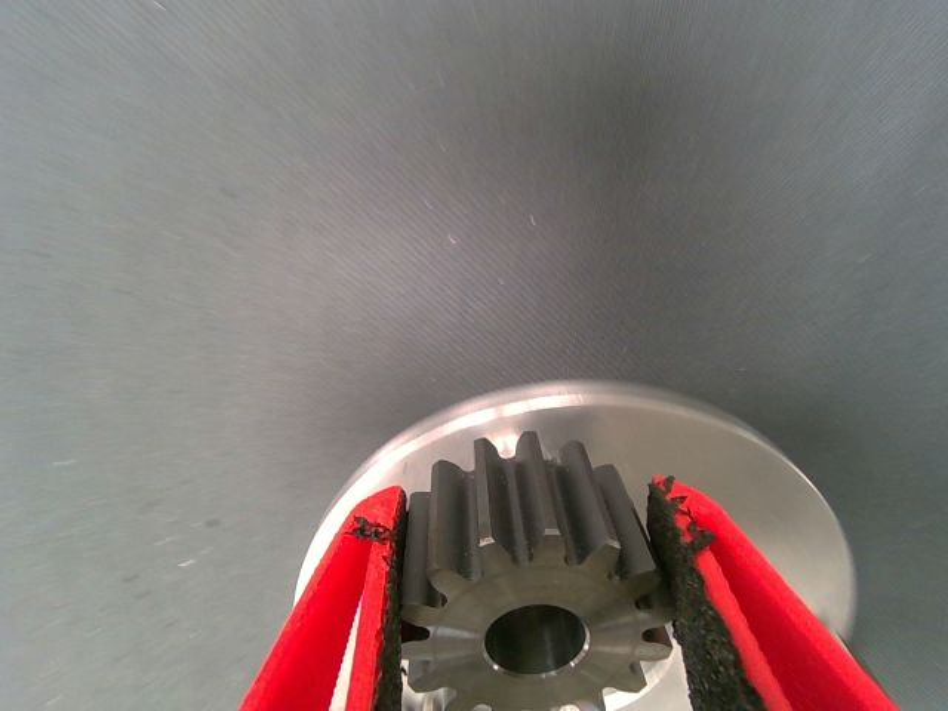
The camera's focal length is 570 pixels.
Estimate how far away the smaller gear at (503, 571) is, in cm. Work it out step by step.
Physical size ≈ 3.6 cm
Opposite edges: (405, 571), (659, 571)
Size in pixels = 659 - 405 = 254 px
Distance = focal length · physical size / size in pixels = 570 · 3.6 / 254 = 8.1 cm
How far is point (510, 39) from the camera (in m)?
0.097
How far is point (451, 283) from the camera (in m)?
0.111
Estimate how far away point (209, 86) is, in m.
0.096
